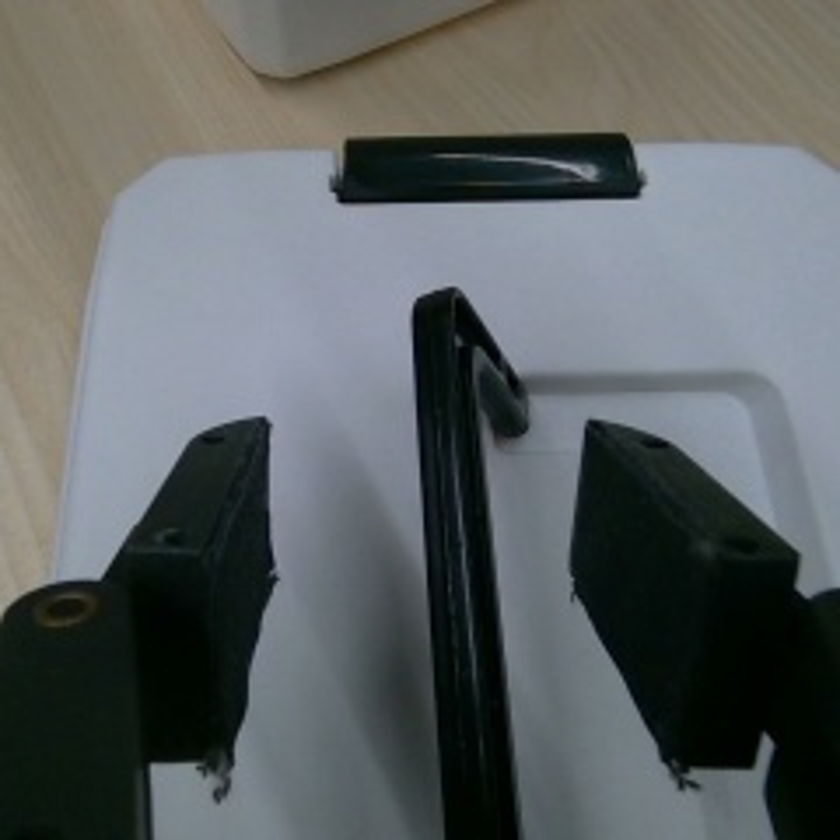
Prompt: Placing cropped thumbnails of the lid and the black latch side by side in their original left-to-right order, which would be at the right end, the lid or the black latch?
[a] the lid [b] the black latch
Response: [b] the black latch

Prompt: Would cropping away the right half of this picture keep the lid in view?
[a] yes [b] no
Response: [a] yes

